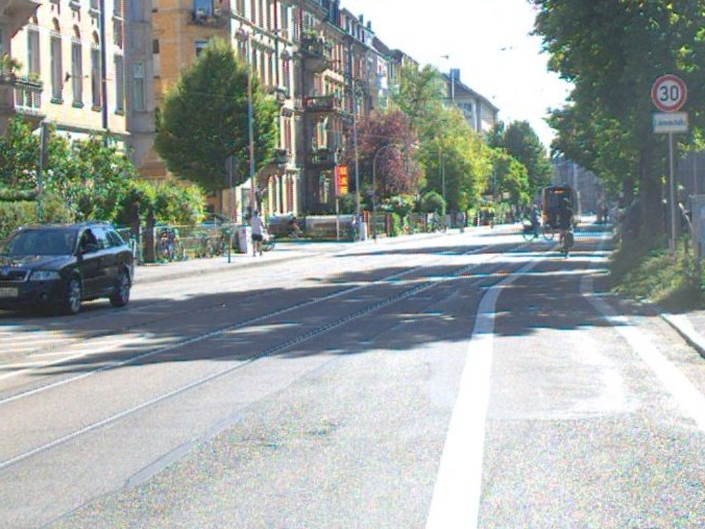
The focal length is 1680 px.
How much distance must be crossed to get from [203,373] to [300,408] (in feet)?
12.0

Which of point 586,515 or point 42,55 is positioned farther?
point 42,55

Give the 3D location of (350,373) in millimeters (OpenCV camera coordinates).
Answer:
(-10, 982, 16176)

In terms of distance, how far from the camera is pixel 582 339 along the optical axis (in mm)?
18857

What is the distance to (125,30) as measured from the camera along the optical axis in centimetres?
7330

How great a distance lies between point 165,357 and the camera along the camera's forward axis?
18.9 m

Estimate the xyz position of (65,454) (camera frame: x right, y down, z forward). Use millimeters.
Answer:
(-1902, 1199, 11367)

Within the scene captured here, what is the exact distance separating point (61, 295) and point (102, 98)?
143ft

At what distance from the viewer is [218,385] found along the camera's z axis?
15543 millimetres

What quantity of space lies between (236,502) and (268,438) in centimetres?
242

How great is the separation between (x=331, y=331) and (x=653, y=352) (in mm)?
5266

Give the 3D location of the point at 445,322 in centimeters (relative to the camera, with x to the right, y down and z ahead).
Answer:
(127, 75, 2276)

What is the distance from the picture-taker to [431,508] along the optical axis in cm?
887

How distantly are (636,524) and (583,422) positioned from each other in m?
3.90

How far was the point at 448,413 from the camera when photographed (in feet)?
42.0

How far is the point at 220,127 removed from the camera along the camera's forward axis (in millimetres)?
77830

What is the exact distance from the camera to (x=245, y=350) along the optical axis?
63.8 feet

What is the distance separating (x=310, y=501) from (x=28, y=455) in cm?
292

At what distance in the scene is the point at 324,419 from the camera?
12.5 m
